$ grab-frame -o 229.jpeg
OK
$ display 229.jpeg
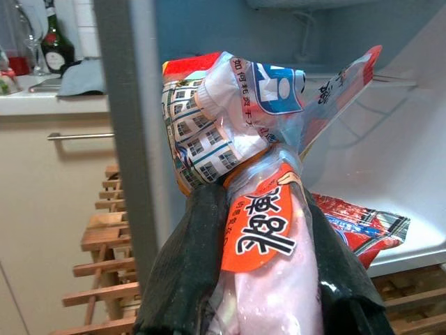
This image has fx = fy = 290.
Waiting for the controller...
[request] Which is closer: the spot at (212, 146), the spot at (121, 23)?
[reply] The spot at (212, 146).
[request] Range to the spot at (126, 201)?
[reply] 22.2 cm.
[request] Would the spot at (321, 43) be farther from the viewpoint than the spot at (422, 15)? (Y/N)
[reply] Y.
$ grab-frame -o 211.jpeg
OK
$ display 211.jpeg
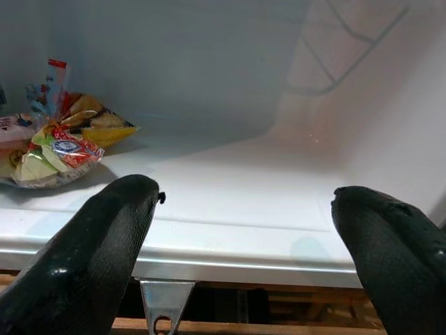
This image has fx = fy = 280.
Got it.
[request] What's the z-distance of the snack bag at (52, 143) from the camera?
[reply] 21.8 cm.
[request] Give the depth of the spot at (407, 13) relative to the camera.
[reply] 21.2 cm.
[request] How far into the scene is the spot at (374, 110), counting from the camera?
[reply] 24.3 cm.
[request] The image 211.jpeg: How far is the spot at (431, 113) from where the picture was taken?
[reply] 18.6 cm.
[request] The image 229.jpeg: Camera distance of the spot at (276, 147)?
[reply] 8.1 cm.
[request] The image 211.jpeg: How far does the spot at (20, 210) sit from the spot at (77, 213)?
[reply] 18.1 cm.
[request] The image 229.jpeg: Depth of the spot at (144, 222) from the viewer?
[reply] 23.3 cm.
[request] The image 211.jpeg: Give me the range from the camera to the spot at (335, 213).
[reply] 10.4 cm.
